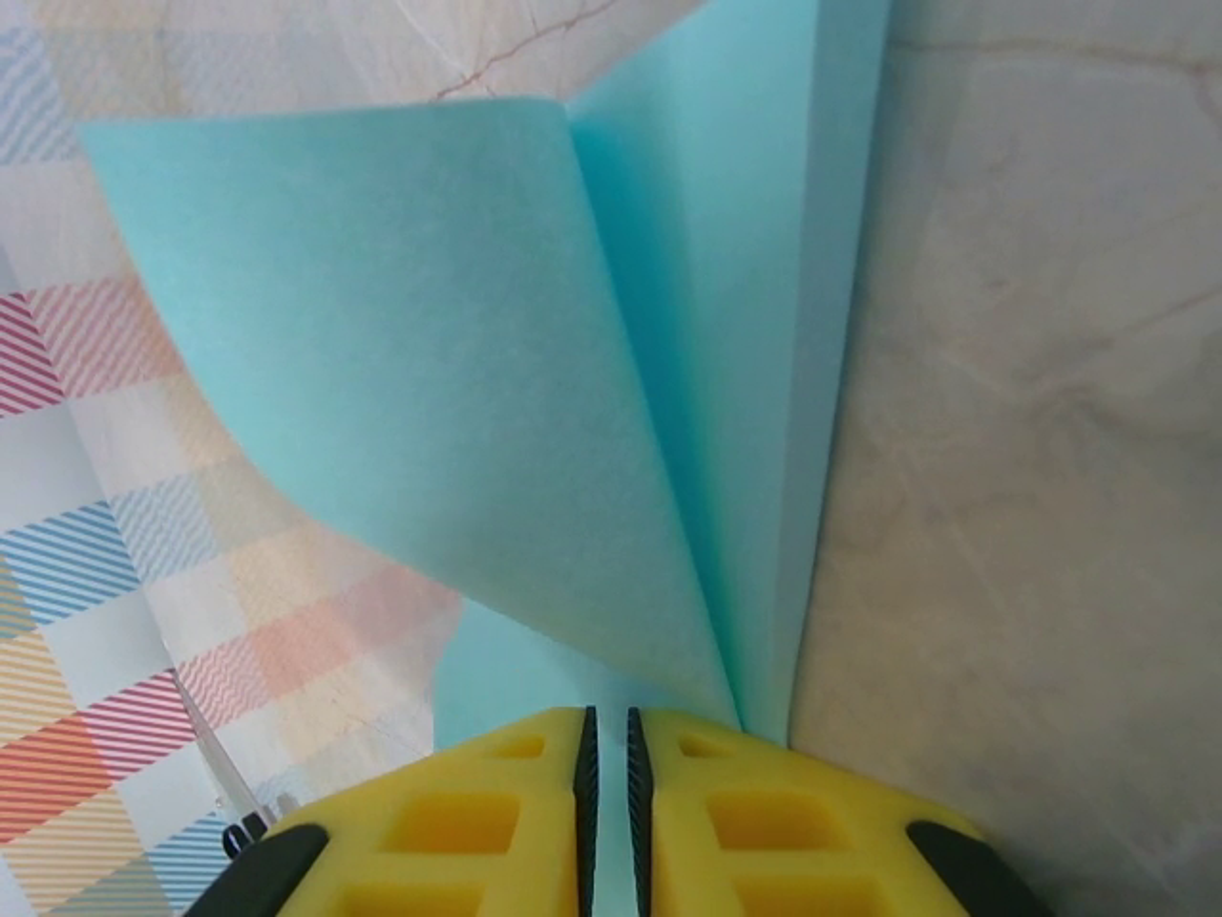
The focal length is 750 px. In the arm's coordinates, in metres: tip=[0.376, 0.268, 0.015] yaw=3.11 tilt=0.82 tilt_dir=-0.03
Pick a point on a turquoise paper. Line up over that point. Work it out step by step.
Turquoise paper: pixel (575, 383)
Spot straight below the gripper: (624, 736)
Offset right in the image: about 0.002 m
Offset up in the image: about 0.049 m
Image right, in the arm's axes = (cos(yaw), sin(yaw)) = (cos(3.11), sin(3.11)) = (-1.000, 0.032)
Image up, in the arm's axes = (-sin(yaw), cos(yaw)) = (-0.032, -1.000)
Move = offset right * image right + offset up * image up = 0.002 * (-1.000, 0.032) + 0.049 * (-0.032, -1.000) = (-0.004, -0.049) m
Goal = tip + move = (0.376, 0.268) + (-0.004, -0.049) = (0.372, 0.219) m
Distance to move = sqrt((-0.004)^2 + (-0.049)^2) = 0.049 m
Lined up to begin with (within 0.02 m)? 0.049 >= 0.02, so no
